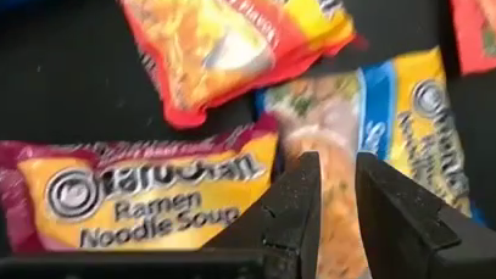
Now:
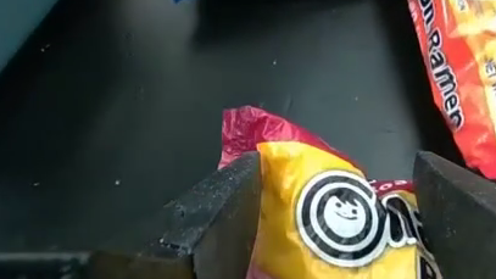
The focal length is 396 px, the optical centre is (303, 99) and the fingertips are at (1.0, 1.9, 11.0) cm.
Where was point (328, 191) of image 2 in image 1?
[62, 183]
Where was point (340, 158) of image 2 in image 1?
[68, 158]
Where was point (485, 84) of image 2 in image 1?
[167, 72]
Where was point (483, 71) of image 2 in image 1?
[165, 63]
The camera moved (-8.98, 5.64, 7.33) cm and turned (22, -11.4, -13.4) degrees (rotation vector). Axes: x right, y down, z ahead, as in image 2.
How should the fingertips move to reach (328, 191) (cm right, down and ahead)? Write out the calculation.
Match in image 1: (62, 183)
Lens distortion: small
With the camera's turn undone = (62, 183) rotated by (-22, 11.4, 13.4) degrees = (105, 289)
Disparity in x = 105 − 328 = -223 px
Pixels from centre = 105 − 303 = -198 px
Depth = (focal length × move right − pixels from centre × move ahead) / disparity = (396 × (-8.98) − (-198) × 7.33) / (-223) = (-3556.08 − (-1451.34)) / (-223) = -2104.74 / (-223) = 9.4 cm
Right of the camera = (x − centre x) × depth / focal length = (328 − 303) × 9.4 / 396 = 0.6 cm
Down from the camera = (y − centre y) × depth / focal length = (191 − 99) × 9.4 / 396 = 2.2 cm
From the fingertips = (right, down, depth) − fingertips = (0.6, 2.2, 9.4) − (1.0, 1.9, 11.0) = (-0.4, 0.3, -1.6) cm
Is that point where the fingertips would close? yes
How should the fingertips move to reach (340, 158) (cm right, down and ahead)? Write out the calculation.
Match in image 1: (68, 158)
Lens distortion: small
With the camera's turn undone = (68, 158) rotated by (-22, 11.4, 13.4) degrees = (121, 264)
Disparity in x = 121 − 340 = -219 px
Pixels from centre = 121 − 303 = -182 px
Depth = (focal length × move right − pixels from centre × move ahead) / disparity = (396 × (-8.98) − (-182) × 7.33) / (-219) = (-3556.08 − (-1334.06)) / (-219) = -2222.02 / (-219) = 10.1 cm
Right of the camera = (x − centre x) × depth / focal length = (340 − 303) × 10.1 / 396 = 0.9 cm
Down from the camera = (y − centre y) × depth / focal length = (158 − 99) × 10.1 / 396 = 1.5 cm
From the fingertips = (right, down, depth) − fingertips = (0.9, 1.5, 10.1) − (1.0, 1.9, 11.0) = (-0.1, -0.4, -0.9) cm
Is that point where the fingertips would close? yes
